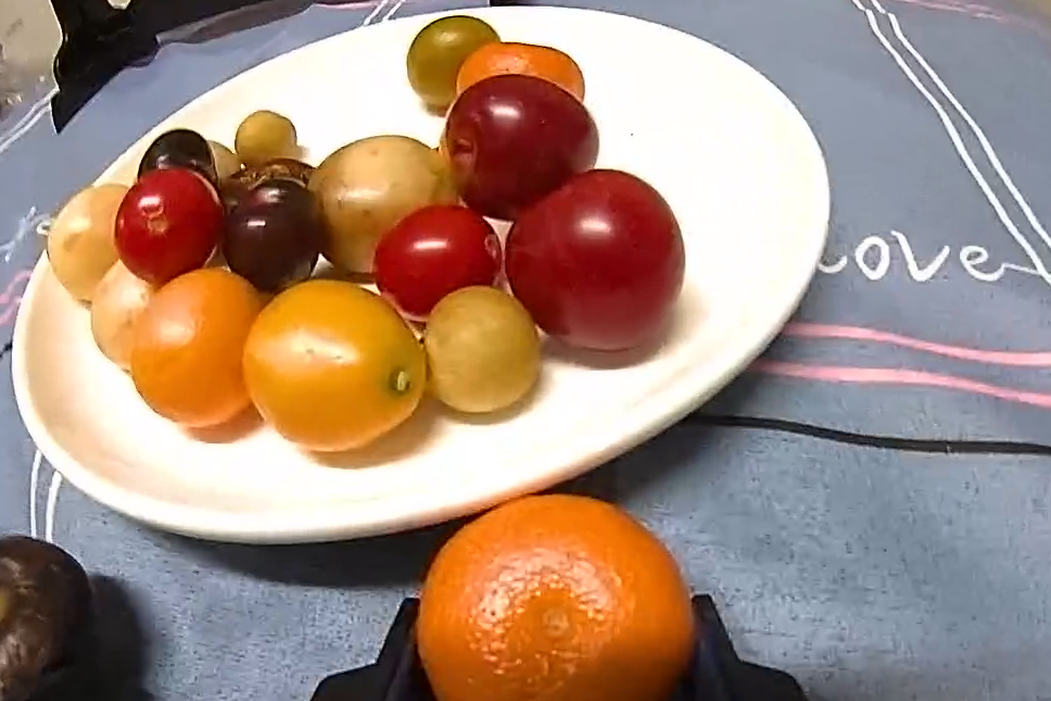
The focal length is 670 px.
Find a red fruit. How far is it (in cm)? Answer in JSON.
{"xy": [597, 254], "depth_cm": 13.9}
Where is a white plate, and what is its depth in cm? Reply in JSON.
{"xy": [687, 116], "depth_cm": 21.1}
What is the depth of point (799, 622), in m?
0.12
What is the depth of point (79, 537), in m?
0.14
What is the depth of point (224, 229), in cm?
14.9
